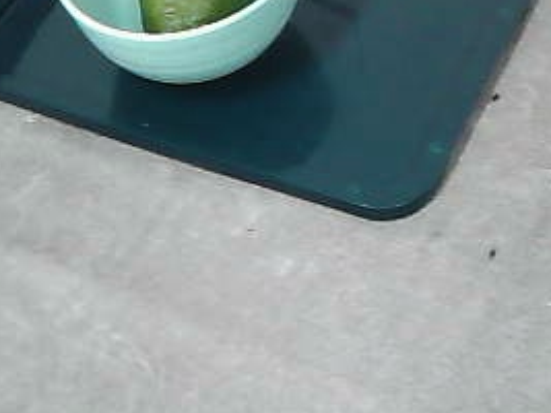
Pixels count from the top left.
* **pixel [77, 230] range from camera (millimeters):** 427
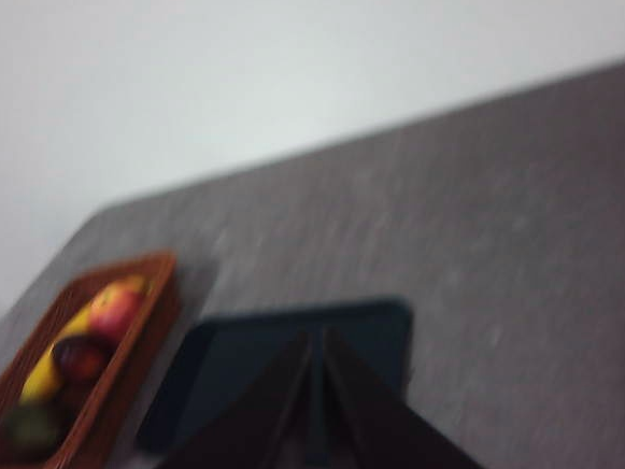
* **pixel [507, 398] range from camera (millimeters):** 361
